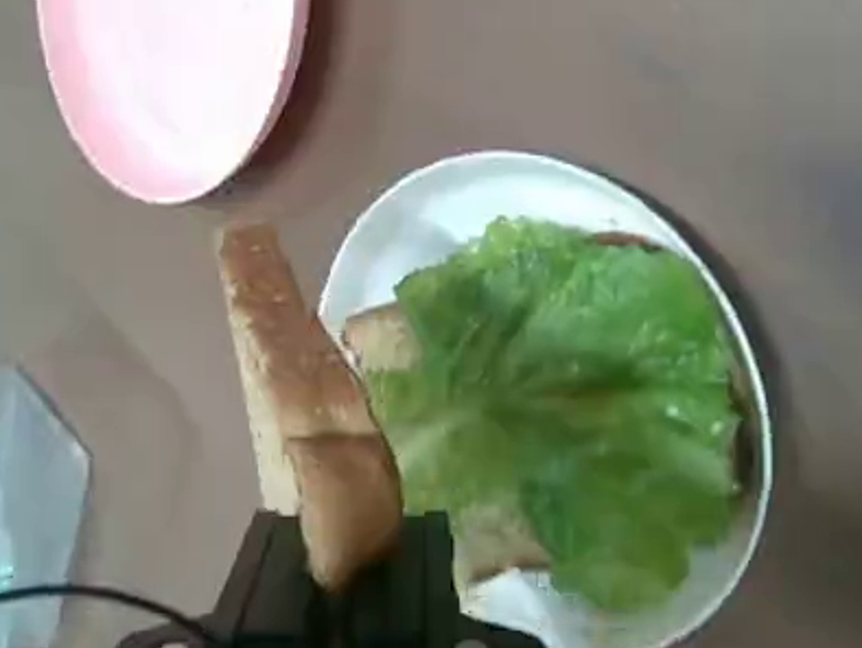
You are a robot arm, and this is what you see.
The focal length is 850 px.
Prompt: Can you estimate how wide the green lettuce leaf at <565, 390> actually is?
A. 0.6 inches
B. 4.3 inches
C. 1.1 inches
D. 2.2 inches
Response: B

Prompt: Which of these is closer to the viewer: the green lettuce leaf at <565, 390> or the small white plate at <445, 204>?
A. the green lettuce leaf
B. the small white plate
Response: A

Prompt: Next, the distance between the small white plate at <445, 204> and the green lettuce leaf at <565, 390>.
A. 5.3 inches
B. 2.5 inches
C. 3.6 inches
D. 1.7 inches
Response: C

